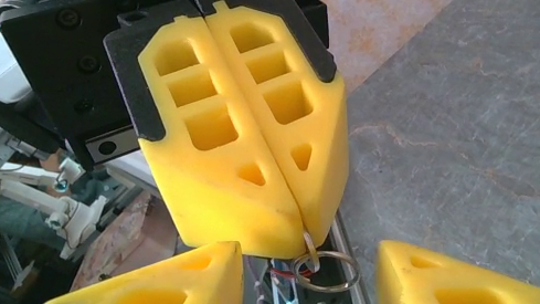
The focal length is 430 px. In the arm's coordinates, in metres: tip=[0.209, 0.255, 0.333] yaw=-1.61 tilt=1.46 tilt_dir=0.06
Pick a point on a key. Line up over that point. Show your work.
Key: pixel (308, 243)
Where the gripper would land: (309, 260)
Offset right in the image ≈ 0.003 m
Offset up in the image ≈ 0.000 m
Image right, in the arm's axes = (cos(yaw), sin(yaw)) = (cos(-1.61), sin(-1.61)) = (-0.039, -0.999)
Image up, in the arm's axes = (-sin(yaw), cos(yaw)) = (0.999, -0.039)
Move = offset right × image right + offset up × image up = 0.003 × (-0.039, -0.999) + 0.000 × (0.999, -0.039) = (0.000, -0.003) m
New position = tip + move = (0.209, 0.255) + (0.000, -0.003) = (0.209, 0.252) m
Length of the move = √(0.000² + (-0.003)²) = 0.003 m
Lined up to begin with (within 0.02 m)? 0.003 < 0.02, so yes
